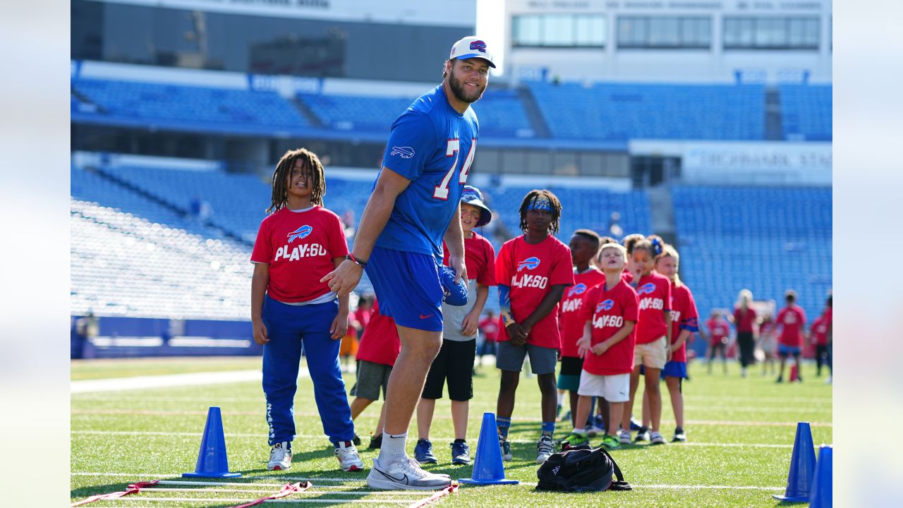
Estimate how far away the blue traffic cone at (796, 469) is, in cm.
998.4
